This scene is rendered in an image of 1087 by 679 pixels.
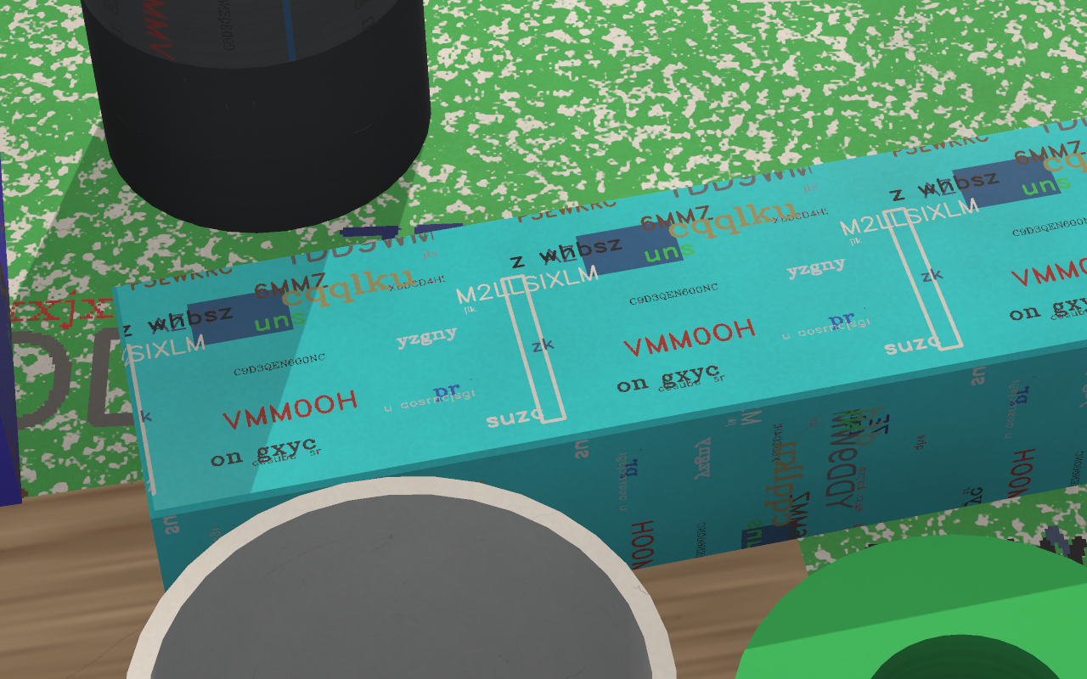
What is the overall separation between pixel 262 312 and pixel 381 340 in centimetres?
2.0

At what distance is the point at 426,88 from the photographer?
0.547 meters

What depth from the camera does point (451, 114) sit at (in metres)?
0.555

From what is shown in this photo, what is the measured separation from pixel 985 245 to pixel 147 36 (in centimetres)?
14.4

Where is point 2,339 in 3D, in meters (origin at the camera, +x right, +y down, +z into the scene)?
(-0.090, 0.000, 0.502)

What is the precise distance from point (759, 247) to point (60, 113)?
148mm

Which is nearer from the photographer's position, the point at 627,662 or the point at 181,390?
the point at 627,662

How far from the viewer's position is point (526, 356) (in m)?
0.466

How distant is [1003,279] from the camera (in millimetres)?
475

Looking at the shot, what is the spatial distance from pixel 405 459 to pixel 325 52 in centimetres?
8.8

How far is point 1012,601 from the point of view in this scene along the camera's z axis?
45.5 cm

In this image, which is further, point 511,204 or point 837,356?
point 511,204

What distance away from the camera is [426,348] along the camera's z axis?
1.535ft

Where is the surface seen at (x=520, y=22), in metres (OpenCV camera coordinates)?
(-0.004, -0.060, 0.571)

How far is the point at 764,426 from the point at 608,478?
0.99 inches

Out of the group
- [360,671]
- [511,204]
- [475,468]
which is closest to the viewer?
[360,671]

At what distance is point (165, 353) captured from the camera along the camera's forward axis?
1.537 feet

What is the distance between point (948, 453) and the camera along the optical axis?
47.8 cm

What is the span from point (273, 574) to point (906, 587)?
0.359 ft

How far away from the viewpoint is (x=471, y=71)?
0.562 metres

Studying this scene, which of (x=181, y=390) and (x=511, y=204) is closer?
(x=181, y=390)

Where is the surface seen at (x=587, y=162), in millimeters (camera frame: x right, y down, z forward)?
(8, -32, 546)

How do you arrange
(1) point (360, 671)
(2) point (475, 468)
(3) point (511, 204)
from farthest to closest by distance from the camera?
(3) point (511, 204)
(2) point (475, 468)
(1) point (360, 671)
